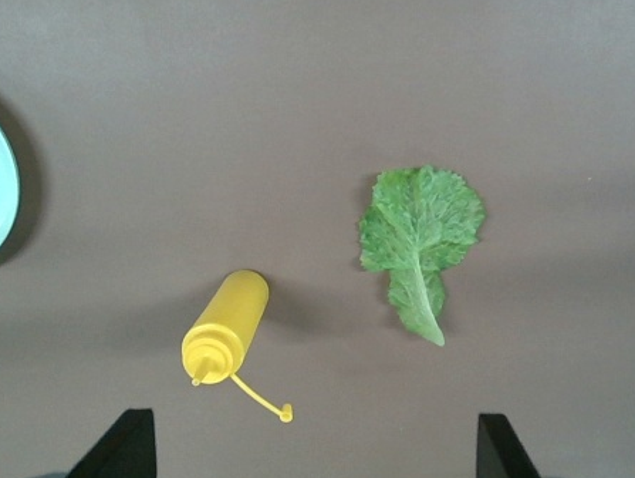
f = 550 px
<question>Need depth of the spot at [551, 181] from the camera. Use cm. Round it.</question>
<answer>51 cm.</answer>
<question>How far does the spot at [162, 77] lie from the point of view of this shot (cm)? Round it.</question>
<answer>51 cm.</answer>
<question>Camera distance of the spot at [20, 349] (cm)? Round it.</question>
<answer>59 cm.</answer>
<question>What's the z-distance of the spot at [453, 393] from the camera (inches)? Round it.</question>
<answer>23 in.</answer>
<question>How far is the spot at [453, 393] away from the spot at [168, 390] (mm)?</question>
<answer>303 mm.</answer>
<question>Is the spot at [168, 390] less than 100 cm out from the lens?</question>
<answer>Yes.</answer>
